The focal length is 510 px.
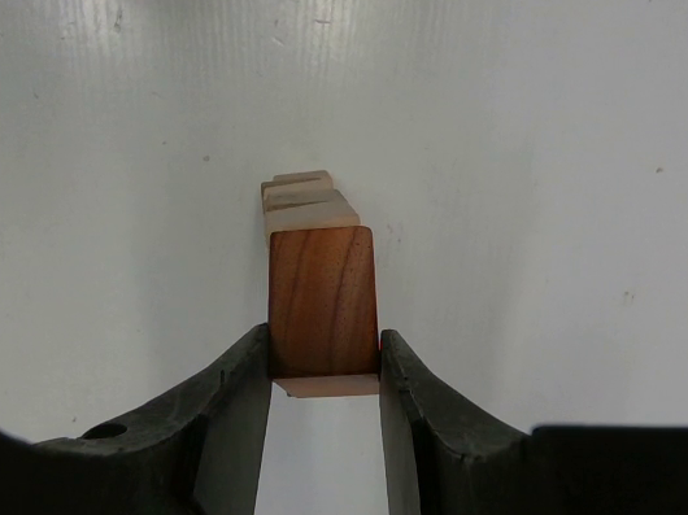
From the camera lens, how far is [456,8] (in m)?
0.267

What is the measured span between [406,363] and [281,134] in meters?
0.195

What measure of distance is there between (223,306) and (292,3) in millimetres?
169

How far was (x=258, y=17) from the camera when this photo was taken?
25.8cm

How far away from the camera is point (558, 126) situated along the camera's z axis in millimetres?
293

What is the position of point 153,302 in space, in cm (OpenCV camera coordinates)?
(-11.1, 2.7, 29.6)

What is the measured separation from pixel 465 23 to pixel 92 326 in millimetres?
267

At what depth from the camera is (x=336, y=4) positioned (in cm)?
26.0

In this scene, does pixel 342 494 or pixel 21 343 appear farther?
pixel 342 494

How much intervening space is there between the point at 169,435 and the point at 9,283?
10.56 inches

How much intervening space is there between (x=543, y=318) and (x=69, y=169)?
294 mm

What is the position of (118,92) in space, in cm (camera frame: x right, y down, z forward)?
(-11.4, -8.4, 26.0)

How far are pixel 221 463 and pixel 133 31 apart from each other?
0.237 m

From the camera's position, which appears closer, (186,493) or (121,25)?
(186,493)

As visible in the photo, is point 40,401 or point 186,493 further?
point 40,401

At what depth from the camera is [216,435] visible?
0.272 ft

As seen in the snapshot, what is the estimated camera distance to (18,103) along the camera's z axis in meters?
0.256

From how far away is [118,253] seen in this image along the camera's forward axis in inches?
11.22

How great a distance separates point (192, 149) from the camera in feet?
0.896

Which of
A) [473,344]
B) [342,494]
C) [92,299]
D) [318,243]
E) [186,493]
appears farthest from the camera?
[342,494]

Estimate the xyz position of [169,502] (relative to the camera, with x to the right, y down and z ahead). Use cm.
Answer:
(-2.2, 3.1, 6.2)

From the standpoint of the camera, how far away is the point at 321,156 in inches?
11.11

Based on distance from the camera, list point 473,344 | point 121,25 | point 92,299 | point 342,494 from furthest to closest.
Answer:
point 342,494, point 473,344, point 92,299, point 121,25
